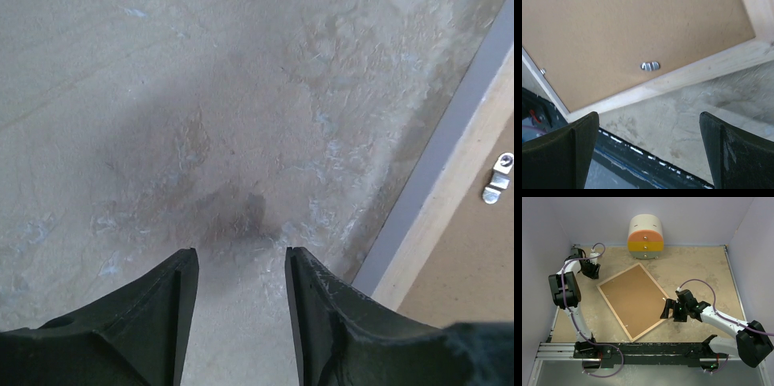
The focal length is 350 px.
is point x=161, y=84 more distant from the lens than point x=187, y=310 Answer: yes
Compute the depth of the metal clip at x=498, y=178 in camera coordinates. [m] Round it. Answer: approx. 0.16 metres
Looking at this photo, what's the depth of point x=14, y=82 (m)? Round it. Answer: approx. 0.14 metres
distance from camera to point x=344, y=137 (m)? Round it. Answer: approx. 0.15 metres
